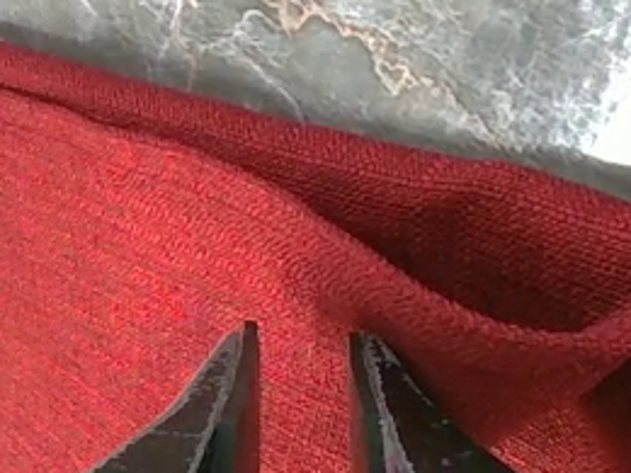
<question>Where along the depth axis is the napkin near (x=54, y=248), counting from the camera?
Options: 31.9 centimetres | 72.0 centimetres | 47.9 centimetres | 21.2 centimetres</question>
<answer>21.2 centimetres</answer>
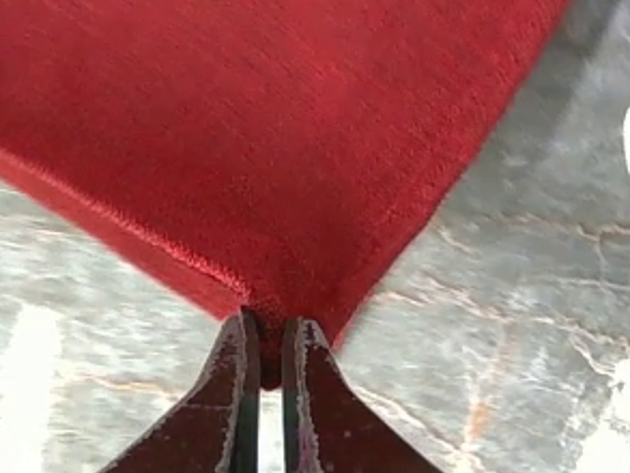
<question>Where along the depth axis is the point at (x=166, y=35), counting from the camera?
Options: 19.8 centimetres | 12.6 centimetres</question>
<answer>19.8 centimetres</answer>
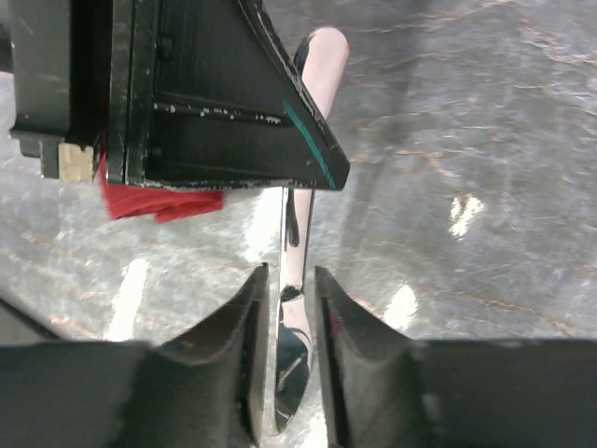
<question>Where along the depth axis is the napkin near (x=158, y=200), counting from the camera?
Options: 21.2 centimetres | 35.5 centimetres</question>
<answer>21.2 centimetres</answer>
